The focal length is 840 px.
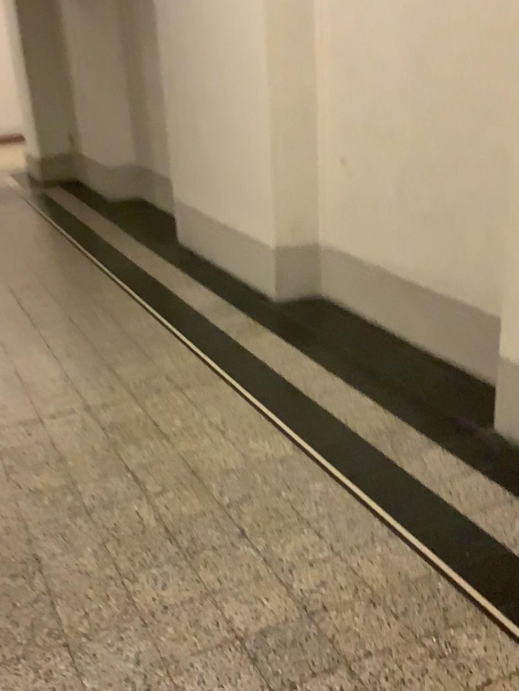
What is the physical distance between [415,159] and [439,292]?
569 mm

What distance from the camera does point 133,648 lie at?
6.71 ft

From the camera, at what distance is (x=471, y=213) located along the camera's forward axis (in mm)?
3325

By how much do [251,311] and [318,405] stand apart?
117 centimetres

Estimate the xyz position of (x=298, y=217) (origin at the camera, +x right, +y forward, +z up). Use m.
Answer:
(0.21, 4.51, 0.68)

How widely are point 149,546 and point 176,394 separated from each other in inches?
42.4

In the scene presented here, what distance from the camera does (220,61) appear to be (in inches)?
181

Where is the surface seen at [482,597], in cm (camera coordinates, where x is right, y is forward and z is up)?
(58, 215, -65)

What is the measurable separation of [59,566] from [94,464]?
1.92 ft

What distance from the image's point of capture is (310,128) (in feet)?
14.3

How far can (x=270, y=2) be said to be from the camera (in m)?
4.17

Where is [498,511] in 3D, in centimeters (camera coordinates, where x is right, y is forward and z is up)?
(71, 250, -50)

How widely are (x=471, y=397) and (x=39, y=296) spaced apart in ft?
8.57

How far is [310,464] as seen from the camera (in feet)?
9.31

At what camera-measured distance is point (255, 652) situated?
2.01 metres

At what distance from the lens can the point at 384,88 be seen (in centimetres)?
371

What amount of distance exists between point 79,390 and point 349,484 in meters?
1.37

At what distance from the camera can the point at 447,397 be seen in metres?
3.25
